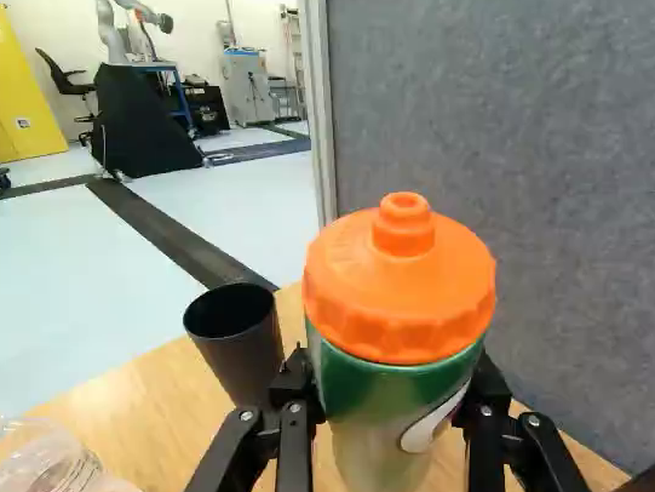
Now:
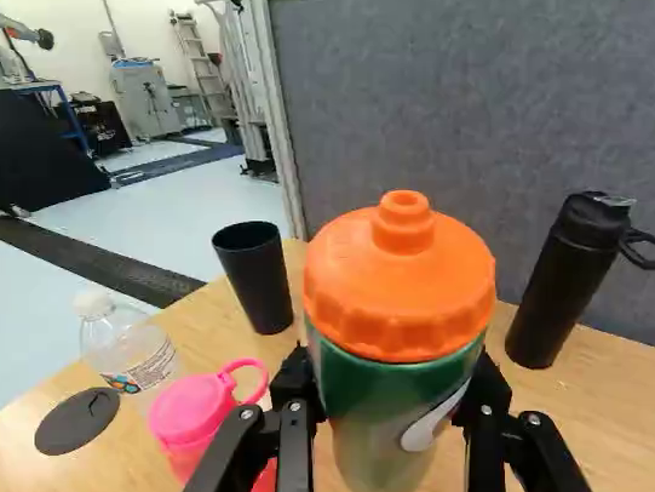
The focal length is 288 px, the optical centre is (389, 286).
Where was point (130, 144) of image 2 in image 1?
[228, 127]
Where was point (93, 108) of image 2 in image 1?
[202, 90]
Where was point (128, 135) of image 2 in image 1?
[228, 118]
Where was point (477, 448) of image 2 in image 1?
on the gripper
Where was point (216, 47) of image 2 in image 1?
hidden
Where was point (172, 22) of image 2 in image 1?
[282, 16]
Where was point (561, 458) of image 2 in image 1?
on the gripper
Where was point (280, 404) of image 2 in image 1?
on the gripper
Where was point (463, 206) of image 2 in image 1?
[542, 298]
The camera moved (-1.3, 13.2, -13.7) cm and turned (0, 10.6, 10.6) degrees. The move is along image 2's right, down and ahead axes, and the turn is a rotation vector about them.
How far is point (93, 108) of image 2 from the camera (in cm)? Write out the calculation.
Same point in image 1: (202, 90)
Lens distortion: too large to triangulate
Depth by eye ≈ 389.2 cm
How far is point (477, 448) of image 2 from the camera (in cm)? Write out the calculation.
Same point in image 1: it moves with the camera, so can't triangulate
Depth by eye ≈ 10.8 cm
